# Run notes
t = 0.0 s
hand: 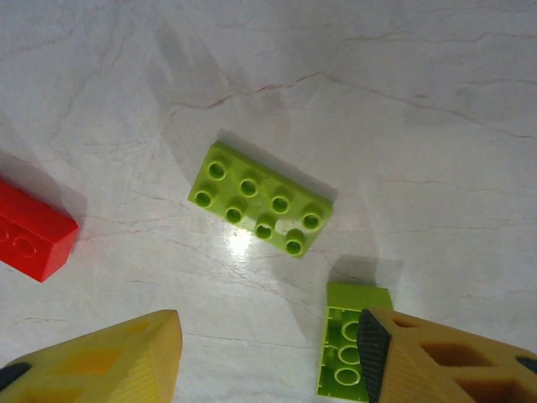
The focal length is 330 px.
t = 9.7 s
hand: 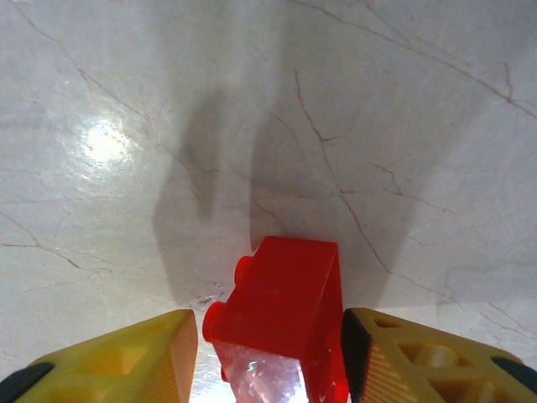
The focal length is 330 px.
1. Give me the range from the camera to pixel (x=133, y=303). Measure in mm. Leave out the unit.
101
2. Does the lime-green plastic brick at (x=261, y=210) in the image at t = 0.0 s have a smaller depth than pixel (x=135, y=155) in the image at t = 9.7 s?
No.
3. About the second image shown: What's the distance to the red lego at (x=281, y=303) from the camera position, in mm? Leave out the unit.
72
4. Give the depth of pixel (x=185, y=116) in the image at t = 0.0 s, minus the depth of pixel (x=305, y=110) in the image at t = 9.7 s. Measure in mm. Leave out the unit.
83
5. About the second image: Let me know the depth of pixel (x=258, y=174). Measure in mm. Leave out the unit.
78
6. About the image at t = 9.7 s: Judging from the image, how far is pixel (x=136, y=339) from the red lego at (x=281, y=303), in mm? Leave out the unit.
33
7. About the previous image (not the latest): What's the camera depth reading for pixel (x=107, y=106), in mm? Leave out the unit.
158
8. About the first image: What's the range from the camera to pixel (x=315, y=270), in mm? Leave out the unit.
176
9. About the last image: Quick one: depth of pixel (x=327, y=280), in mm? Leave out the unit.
77
